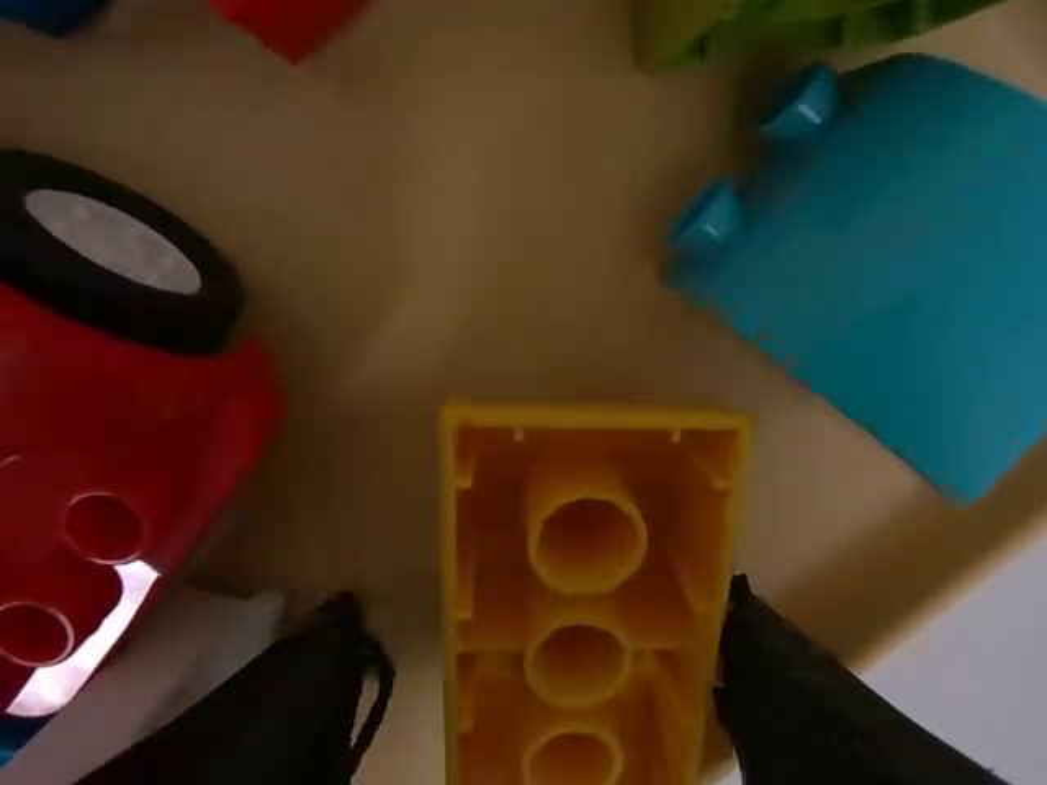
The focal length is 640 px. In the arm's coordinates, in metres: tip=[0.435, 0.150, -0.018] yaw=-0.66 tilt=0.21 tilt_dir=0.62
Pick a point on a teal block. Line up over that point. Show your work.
Teal block: pixel (916, 262)
Where the gripper would land: (540, 630)
Offset right in the picture ≈ 0.033 m
Offset up in the picture ≈ 0.055 m
Picture right, in the arm's axes = (cos(yaw), sin(yaw)) = (cos(-0.66), sin(-0.66)) = (0.790, -0.613)
Picture up, in the arm's axes = (-sin(yaw), cos(yaw)) = (0.613, 0.790)
Move = offset right × picture right + offset up × picture up = 0.033 × (0.790, -0.613) + 0.055 × (0.613, 0.790) = (0.060, 0.023) m
New position = tip + move = (0.435, 0.150) + (0.060, 0.023) = (0.495, 0.173) m
Length of the move = √(0.060² + 0.023²) = 0.064 m
Lined up already (within 0.02 m)? 0.064 ≥ 0.02, so no
